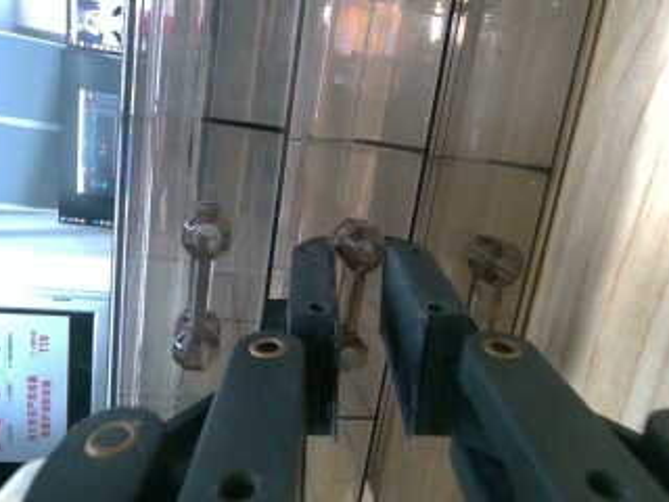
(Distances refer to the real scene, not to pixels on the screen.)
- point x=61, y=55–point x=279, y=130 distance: 200.3 centimeters
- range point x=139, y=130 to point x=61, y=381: 156.2 centimeters
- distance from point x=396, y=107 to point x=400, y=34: 1.3 centimeters
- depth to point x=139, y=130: 9.1 centimeters
